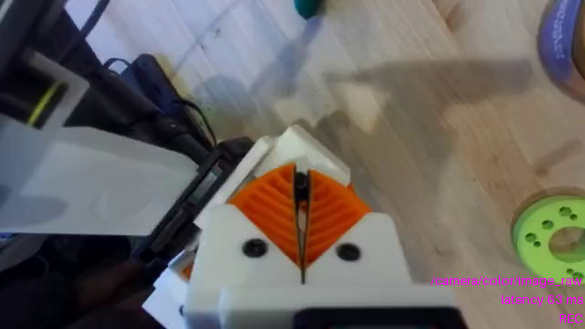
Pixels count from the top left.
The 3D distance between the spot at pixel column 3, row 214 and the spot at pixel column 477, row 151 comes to 14.6 inches.
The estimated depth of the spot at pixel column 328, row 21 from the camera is 13.8 inches.
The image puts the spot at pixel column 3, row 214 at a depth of 5.9 inches.
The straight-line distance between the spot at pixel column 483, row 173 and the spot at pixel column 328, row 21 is 8.8 inches.
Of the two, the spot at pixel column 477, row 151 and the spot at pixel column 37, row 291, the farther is the spot at pixel column 37, row 291.
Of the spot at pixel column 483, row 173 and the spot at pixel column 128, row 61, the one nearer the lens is the spot at pixel column 483, row 173.
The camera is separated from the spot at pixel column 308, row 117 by 14.9 inches.
